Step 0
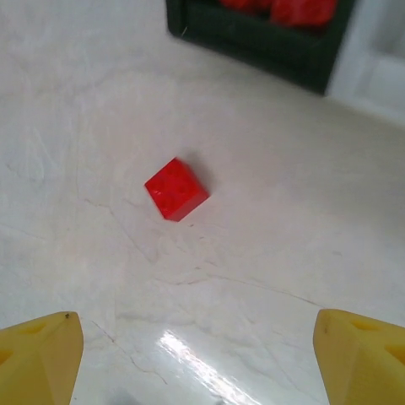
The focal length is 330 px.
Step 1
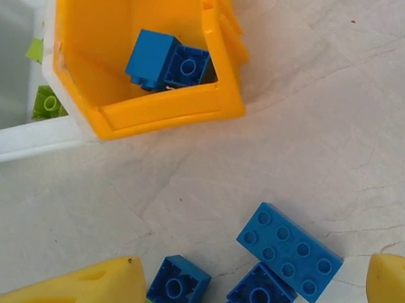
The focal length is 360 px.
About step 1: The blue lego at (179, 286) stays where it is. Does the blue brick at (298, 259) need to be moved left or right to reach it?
left
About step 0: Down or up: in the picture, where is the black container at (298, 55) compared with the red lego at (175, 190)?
up
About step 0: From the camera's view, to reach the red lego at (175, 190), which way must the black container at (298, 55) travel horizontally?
left
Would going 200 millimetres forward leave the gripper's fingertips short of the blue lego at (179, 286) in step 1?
nope
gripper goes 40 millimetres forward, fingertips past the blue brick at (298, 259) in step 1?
nope
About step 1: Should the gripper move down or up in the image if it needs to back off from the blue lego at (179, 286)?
up
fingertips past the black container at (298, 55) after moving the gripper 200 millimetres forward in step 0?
yep
